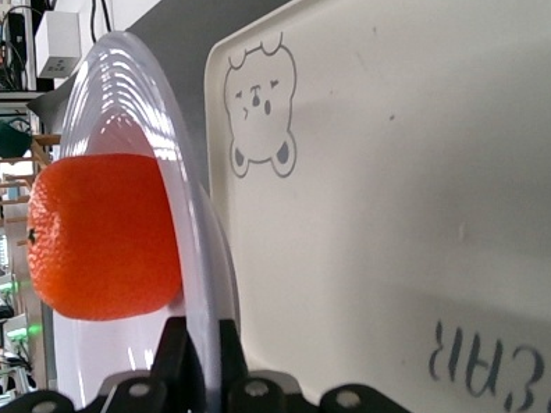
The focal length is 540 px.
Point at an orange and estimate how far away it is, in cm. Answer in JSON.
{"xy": [103, 252], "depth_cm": 19.5}
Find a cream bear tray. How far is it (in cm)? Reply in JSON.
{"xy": [440, 134], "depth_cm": 25.1}
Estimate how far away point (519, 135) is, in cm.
21.5
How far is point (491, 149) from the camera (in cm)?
22.6
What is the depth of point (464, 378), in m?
0.245
